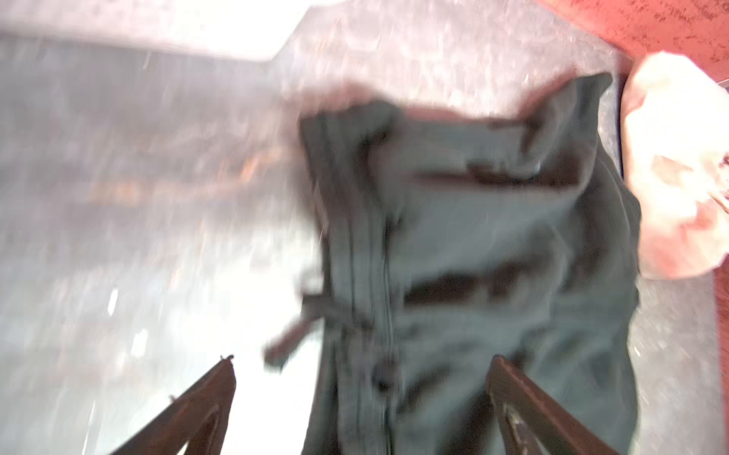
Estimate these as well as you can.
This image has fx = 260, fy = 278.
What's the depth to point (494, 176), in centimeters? 25.0
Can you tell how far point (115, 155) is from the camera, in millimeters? 164
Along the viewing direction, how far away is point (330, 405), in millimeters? 196
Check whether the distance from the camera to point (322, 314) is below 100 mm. No.
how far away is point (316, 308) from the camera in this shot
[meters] 0.198
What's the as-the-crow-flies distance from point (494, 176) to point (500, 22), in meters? 0.203
